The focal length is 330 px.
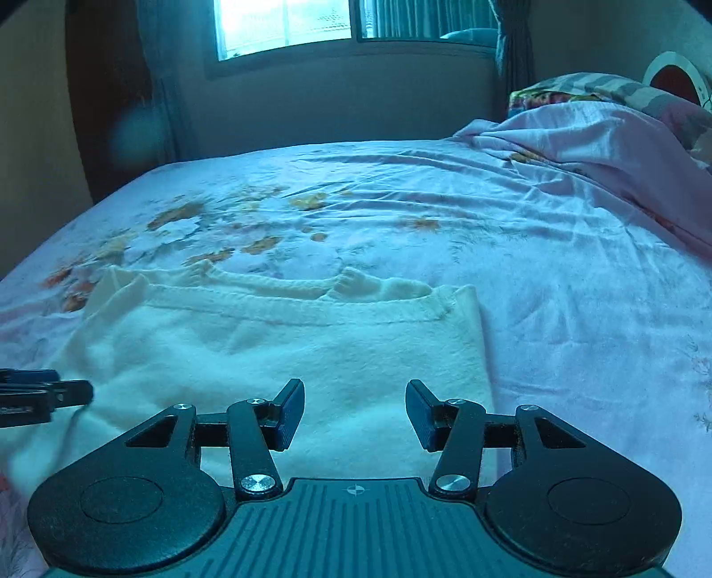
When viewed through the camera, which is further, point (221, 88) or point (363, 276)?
point (221, 88)

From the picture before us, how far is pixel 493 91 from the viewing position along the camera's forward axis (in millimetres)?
1374

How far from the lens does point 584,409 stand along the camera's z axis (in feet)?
0.586

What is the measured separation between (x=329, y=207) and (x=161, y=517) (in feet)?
1.592

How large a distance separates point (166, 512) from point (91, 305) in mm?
343

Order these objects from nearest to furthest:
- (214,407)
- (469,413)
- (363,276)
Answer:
1. (469,413)
2. (214,407)
3. (363,276)

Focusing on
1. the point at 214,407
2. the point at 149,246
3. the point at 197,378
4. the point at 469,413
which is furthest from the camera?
the point at 149,246

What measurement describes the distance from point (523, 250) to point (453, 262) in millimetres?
95

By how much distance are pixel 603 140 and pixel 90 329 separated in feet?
2.736

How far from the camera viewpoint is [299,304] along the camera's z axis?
29.2 centimetres

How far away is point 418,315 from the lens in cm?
26.5

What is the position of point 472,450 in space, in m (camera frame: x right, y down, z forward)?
(0.027, 0.033, 0.068)

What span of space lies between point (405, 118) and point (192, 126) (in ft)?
4.076

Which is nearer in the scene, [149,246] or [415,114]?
[149,246]

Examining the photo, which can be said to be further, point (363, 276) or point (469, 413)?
point (363, 276)

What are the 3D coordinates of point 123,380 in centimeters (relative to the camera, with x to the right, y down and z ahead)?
(-18.5, 5.9, 21.3)

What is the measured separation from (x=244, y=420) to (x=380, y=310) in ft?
0.658

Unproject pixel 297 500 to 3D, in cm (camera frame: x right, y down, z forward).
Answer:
(-1.1, 3.5, 5.2)

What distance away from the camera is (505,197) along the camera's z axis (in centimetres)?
48.7

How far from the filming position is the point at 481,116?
4.798 ft

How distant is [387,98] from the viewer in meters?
1.476

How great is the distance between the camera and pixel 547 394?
19.3 cm

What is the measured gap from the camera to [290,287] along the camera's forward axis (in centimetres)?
31.7
